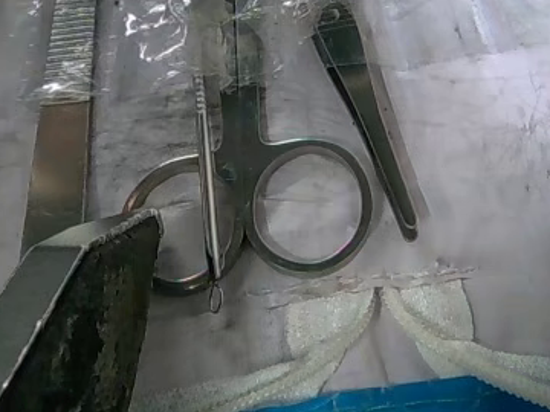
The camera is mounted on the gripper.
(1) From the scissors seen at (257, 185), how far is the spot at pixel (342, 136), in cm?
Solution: 1.9
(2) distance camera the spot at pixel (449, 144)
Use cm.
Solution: 10.9
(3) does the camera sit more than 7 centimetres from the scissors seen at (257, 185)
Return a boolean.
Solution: true
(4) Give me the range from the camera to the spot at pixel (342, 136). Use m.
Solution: 0.112
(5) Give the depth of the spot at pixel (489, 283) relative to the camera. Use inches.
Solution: 3.8
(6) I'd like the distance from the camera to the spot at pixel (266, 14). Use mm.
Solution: 124
